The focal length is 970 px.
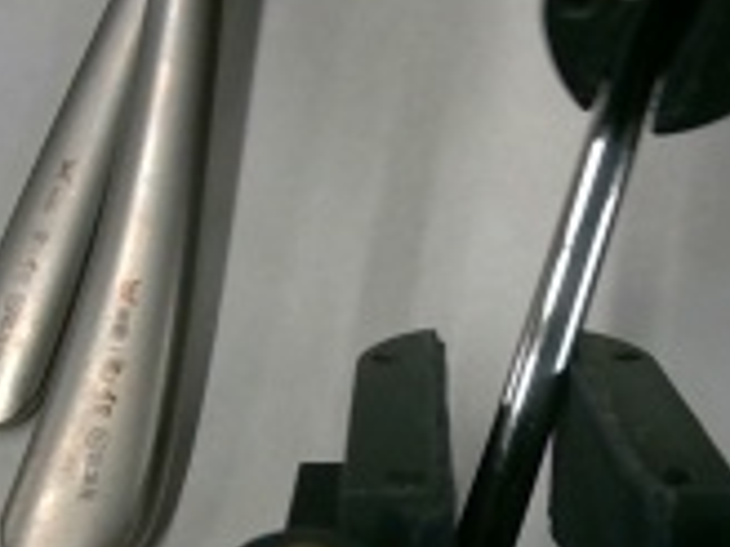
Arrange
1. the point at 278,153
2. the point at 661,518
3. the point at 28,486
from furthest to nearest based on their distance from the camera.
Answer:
the point at 278,153
the point at 28,486
the point at 661,518

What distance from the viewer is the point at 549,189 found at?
0.140m

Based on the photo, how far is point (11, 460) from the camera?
0.420 ft

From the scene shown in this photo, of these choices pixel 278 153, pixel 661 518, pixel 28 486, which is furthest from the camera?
pixel 278 153

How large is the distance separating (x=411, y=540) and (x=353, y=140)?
0.083 metres

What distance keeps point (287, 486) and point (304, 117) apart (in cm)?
5.5

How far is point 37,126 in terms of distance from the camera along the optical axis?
0.482 ft

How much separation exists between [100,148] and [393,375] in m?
0.072

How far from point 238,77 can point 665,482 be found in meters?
0.099

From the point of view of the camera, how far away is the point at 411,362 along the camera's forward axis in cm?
9.4

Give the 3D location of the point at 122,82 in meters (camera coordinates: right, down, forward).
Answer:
(-0.036, -0.028, 0.148)

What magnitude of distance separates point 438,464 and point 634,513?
16 millimetres

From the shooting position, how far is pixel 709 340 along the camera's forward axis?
0.429 ft

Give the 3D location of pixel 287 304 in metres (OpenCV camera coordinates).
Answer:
(-0.011, 0.004, 0.135)

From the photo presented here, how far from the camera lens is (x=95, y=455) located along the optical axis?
125 mm

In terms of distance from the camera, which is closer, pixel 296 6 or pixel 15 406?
pixel 15 406

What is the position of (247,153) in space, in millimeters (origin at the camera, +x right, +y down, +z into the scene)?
(-17, -17, 144)

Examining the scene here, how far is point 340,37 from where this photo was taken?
151 millimetres

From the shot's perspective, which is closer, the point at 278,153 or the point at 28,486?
the point at 28,486

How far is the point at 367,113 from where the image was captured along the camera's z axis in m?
0.146

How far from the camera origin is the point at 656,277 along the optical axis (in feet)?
0.441

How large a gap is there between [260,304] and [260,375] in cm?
1.0

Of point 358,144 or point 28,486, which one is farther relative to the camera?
point 358,144
